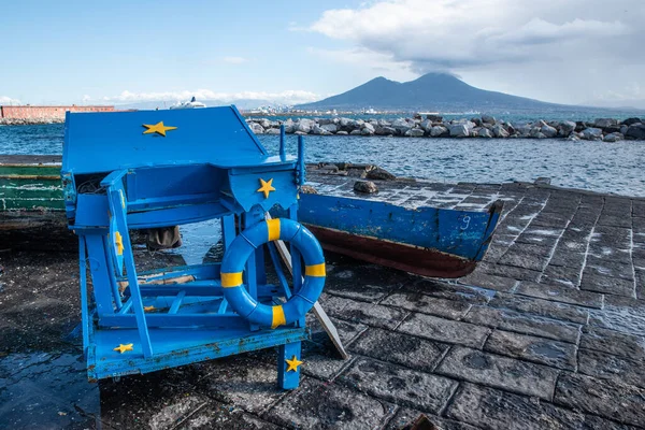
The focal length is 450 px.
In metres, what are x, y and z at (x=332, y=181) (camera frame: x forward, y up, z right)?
(16.58, 1.24, 0.37)

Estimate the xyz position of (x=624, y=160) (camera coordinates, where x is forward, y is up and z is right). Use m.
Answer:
(30.97, 3.70, 20.56)

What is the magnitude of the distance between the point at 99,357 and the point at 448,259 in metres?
4.53

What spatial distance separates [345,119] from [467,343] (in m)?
59.2

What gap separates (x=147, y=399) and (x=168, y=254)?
474 centimetres

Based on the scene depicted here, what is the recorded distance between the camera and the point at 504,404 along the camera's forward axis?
360 centimetres

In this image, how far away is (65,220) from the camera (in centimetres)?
794

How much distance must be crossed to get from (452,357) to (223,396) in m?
2.13

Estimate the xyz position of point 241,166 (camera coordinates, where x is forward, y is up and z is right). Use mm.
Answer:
(3475, 374, -621)

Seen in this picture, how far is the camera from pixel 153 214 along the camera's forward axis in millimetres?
3844

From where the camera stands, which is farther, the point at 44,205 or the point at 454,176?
the point at 454,176

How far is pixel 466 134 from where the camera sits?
50156 mm

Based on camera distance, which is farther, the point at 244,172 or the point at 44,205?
the point at 44,205

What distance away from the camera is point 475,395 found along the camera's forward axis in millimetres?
3715

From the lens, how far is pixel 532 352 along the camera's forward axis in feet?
14.5

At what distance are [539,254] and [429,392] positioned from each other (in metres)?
5.06

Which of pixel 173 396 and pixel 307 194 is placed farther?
pixel 307 194

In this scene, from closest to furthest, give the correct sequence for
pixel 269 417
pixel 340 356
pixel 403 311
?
1. pixel 269 417
2. pixel 340 356
3. pixel 403 311

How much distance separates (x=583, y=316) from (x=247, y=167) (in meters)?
4.31

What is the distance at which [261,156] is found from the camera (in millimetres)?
4070

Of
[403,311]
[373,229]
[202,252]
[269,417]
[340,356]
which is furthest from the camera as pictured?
[202,252]

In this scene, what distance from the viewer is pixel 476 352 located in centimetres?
441

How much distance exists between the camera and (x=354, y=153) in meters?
38.0
